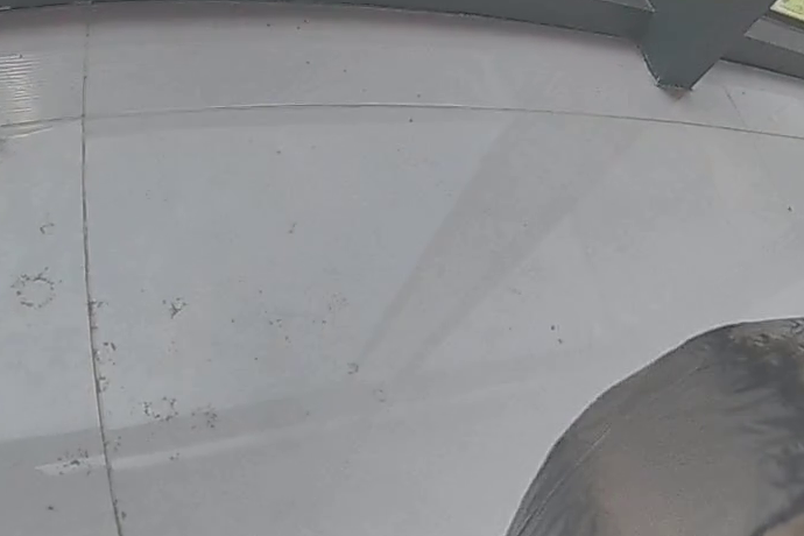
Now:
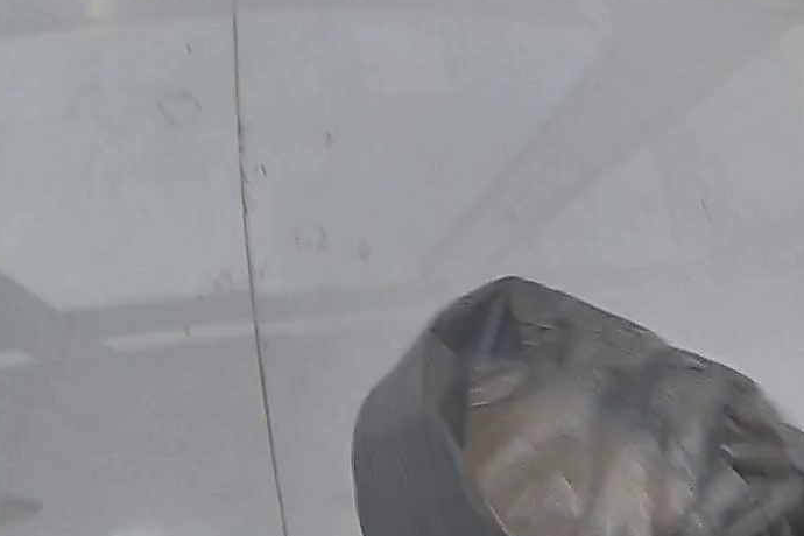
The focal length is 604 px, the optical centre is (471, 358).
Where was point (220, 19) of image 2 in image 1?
[72, 198]
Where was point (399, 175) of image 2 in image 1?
[243, 339]
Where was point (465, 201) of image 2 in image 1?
[309, 357]
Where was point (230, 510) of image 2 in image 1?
out of view
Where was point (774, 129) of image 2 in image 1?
[627, 239]
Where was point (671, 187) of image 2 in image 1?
[519, 314]
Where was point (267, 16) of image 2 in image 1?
[116, 192]
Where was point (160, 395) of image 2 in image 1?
out of view
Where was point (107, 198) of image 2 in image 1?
out of view
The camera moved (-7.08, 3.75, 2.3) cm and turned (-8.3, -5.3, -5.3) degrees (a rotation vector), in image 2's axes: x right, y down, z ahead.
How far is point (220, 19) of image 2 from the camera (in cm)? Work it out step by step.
Match in image 1: (72, 198)
Lens distortion: too large to triangulate
Depth by eye ≈ 38.1 cm
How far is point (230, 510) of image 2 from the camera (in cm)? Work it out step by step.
Match in image 1: out of view, so can't triangulate
Depth by eye ≈ 33.9 cm
